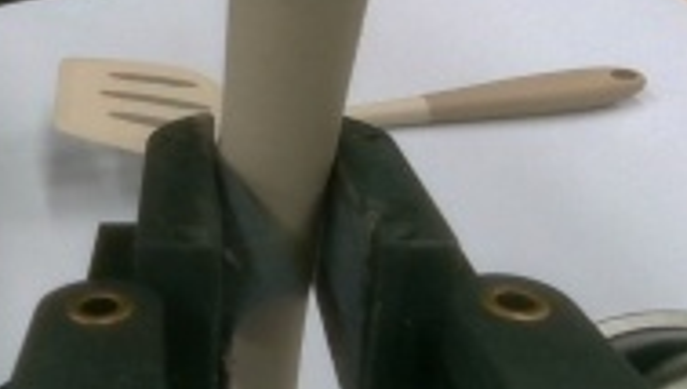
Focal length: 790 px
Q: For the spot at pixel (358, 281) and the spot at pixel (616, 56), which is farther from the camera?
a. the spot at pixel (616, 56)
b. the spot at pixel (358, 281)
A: a. the spot at pixel (616, 56)
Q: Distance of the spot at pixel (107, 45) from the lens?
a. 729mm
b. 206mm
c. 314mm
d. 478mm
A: d. 478mm
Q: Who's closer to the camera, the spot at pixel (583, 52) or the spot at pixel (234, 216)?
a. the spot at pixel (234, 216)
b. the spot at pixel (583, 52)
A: a. the spot at pixel (234, 216)
